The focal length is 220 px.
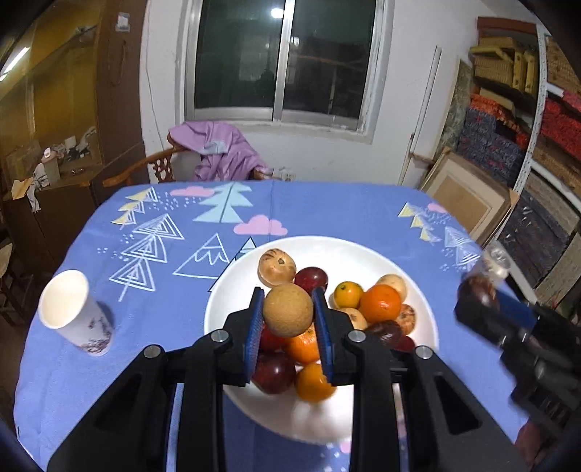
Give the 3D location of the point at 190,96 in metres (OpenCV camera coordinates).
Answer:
(-0.573, -0.847, 1.040)

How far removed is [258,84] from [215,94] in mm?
265

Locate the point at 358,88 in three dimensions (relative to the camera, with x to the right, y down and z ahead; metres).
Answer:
(0.443, -0.928, 1.097)

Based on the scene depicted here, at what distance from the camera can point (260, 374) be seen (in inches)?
6.23

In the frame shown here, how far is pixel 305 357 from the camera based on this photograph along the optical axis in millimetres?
178

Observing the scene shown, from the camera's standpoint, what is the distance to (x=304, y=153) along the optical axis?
1.241 meters

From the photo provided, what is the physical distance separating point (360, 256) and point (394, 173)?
4.318 feet

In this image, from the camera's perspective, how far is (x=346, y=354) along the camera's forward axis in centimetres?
7.2

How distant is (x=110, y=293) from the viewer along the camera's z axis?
22.9 centimetres

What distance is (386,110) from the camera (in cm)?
108.7

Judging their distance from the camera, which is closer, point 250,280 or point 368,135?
point 250,280

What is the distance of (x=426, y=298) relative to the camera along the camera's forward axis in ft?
0.924

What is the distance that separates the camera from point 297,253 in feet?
0.987

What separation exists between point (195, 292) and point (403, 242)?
0.362m

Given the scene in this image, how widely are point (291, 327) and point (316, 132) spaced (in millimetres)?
1272

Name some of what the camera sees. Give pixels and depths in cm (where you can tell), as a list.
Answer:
- white paper cup (73, 320)
- white oval plate (366, 261): 29.7 cm
- round tan fruit (288, 310): 10.3 cm
- blue patterned tablecloth (326, 207): 43.4 cm

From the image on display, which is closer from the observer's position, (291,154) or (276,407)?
(276,407)
